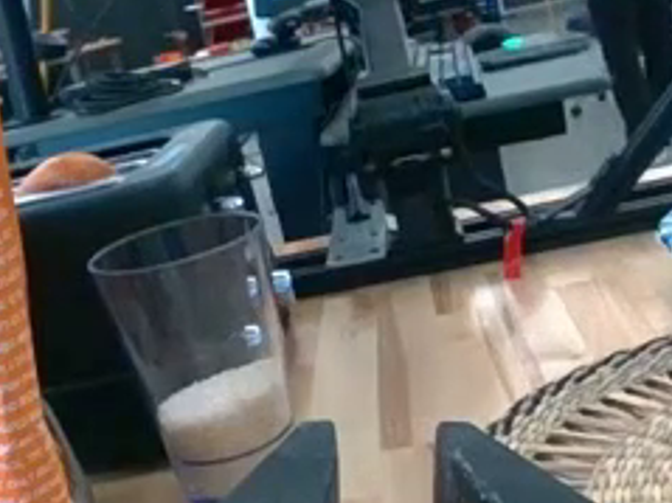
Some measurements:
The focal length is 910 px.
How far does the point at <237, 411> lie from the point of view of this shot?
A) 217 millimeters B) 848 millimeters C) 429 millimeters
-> C
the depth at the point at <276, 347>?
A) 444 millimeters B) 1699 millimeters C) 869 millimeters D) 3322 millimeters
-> A
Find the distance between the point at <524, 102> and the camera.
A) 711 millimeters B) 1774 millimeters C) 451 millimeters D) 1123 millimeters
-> D
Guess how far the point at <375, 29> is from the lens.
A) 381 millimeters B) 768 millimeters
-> B
